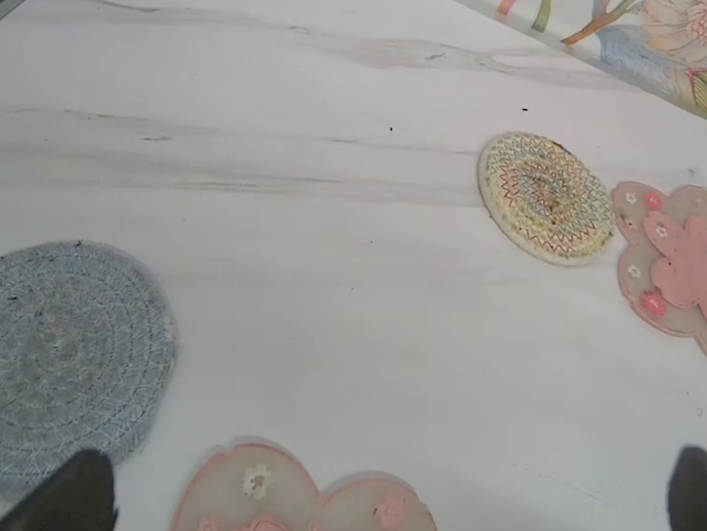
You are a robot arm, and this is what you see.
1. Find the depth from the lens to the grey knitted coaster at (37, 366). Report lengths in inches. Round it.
11 in.
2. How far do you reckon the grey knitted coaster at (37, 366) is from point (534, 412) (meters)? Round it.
0.25 m.
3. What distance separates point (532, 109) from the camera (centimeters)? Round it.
45 cm.
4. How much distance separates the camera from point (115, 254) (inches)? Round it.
12 in.
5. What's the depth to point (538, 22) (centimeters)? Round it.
53 cm.
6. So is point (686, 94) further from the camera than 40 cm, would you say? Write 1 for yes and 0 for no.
1
